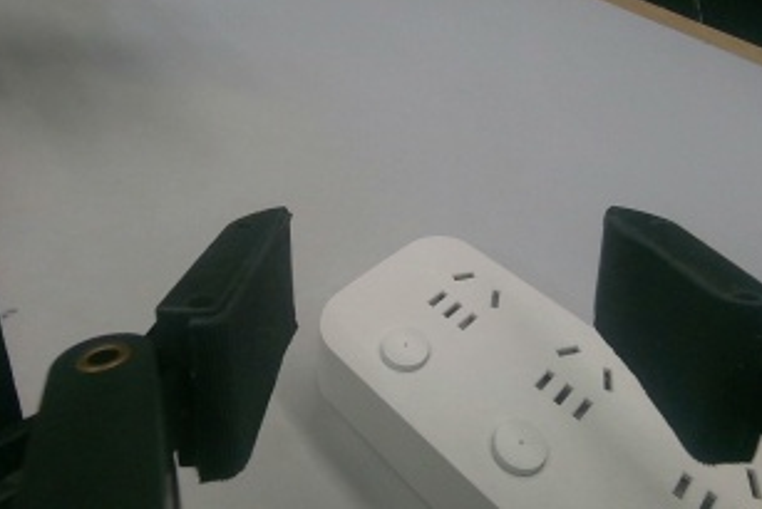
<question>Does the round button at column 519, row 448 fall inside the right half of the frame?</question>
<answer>yes</answer>
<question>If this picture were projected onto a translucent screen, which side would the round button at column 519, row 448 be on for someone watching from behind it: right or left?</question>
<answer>left</answer>
